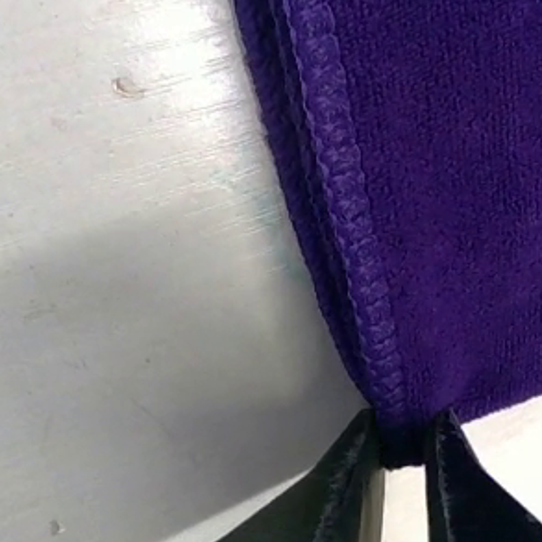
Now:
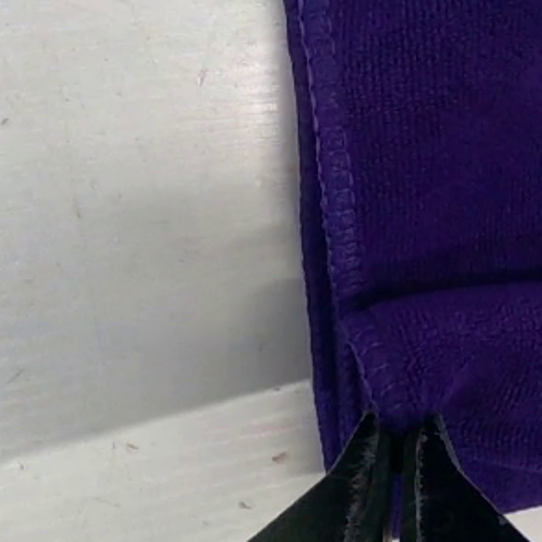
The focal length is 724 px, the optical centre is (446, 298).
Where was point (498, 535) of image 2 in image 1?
on the gripper
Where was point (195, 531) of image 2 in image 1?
[40, 139]
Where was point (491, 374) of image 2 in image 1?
moved
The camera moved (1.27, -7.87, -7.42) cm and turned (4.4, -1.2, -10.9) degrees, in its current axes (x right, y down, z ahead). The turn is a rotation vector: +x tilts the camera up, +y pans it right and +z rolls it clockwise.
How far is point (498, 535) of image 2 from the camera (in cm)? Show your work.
Same point in image 1: it moves with the camera, so can't triangulate
Estimated depth ≈ 8.4 cm
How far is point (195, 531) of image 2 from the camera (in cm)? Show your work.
Same point in image 1: (40, 139)
Lens distortion: too large to triangulate
Estimated depth ≈ 17.1 cm
